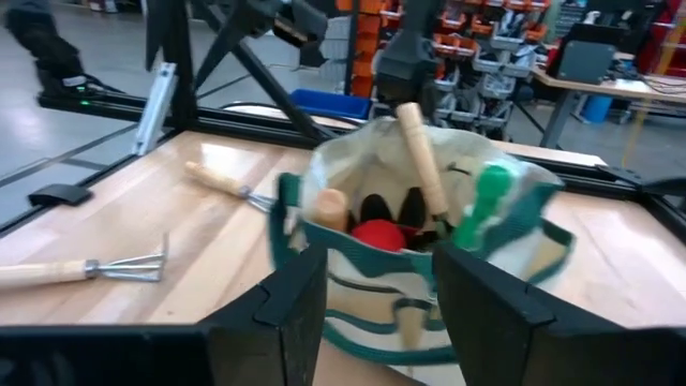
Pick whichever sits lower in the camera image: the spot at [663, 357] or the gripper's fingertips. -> the spot at [663, 357]
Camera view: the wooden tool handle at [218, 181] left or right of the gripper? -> left
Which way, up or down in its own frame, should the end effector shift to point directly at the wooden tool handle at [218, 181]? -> down
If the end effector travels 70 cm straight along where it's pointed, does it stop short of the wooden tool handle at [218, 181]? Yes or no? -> no
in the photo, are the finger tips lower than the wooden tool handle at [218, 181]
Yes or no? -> yes
